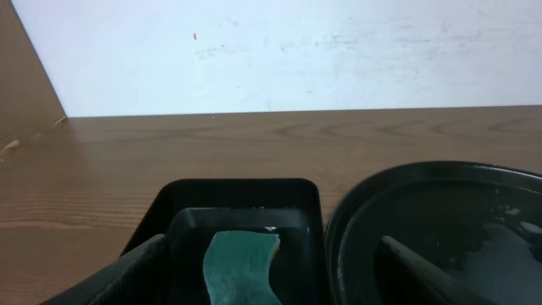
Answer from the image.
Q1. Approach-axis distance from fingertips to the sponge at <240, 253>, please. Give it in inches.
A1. 4.7 inches forward.

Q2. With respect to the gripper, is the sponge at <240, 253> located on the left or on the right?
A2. The answer is left.

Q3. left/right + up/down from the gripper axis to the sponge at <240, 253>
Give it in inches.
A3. It's 1.2 inches left and 5.0 inches down.

